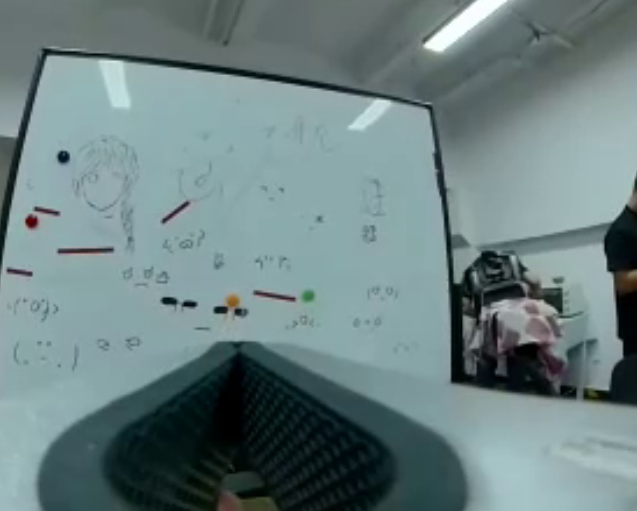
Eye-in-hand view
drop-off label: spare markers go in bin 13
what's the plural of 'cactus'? Cacti or cactuses
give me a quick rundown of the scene A large board covered in faint doodles and little faces stands in a room with pale walls. Coloured round magnets and red strips are stuck on it, and the dark gripper pokes in from the bottom. Off to the right there's a chair piled with stuff and part of a person in a dark top.
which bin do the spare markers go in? Bin 13
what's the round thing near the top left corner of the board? It's a small dark round magnet.
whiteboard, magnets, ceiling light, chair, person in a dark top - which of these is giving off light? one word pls Light
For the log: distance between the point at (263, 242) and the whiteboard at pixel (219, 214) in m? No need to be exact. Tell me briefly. Going straight from the point at (263, 242) to the whiteboard at pixel (219, 214) covers 0.13 m.
